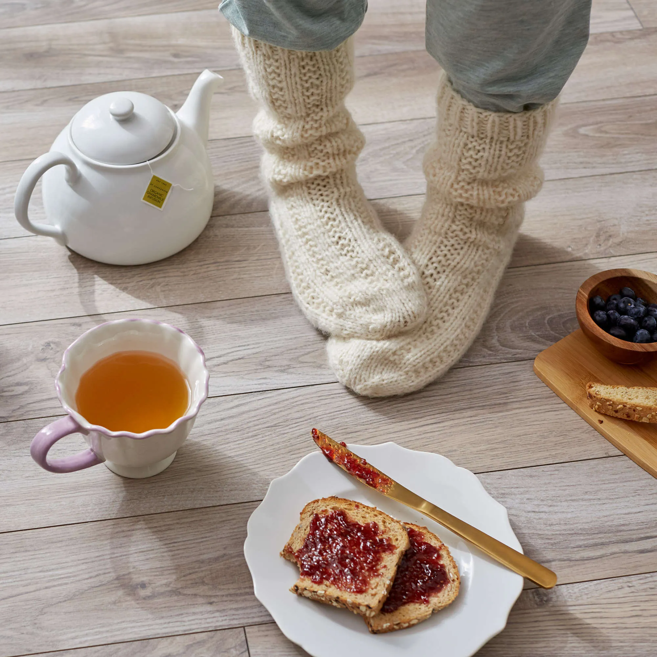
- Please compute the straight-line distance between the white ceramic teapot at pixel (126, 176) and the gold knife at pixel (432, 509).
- around 41.6 cm
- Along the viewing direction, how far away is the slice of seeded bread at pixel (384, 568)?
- around 85.0 cm
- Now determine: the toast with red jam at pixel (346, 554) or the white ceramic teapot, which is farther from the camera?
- the white ceramic teapot
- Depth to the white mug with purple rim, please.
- around 86.1 cm
